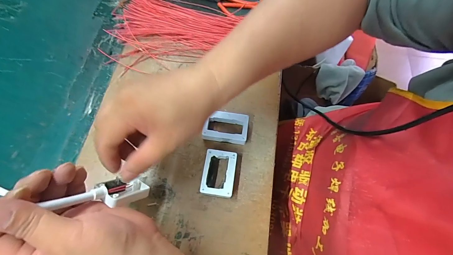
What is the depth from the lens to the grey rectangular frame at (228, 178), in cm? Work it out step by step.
Edge pixels: (222, 150), (215, 196)
Real size across the view ≈ 6.0 cm
Size in pixels = √((222 - 215)² + (196 - 150)²) = 47 px
Focal length ≈ 230 px
Depth = focal length × real size / size in pixels = 230 × 6.0 / 47 = 29.4 cm
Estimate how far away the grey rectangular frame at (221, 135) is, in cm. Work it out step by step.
Edge pixels: (204, 124), (247, 130)
Real size across the view ≈ 6.2 cm
Size in pixels = √((247 - 204)² + (130 - 124)²) = 43 px
Depth = focal length × real size / size in pixels = 230 × 6.2 / 43 = 33.2 cm
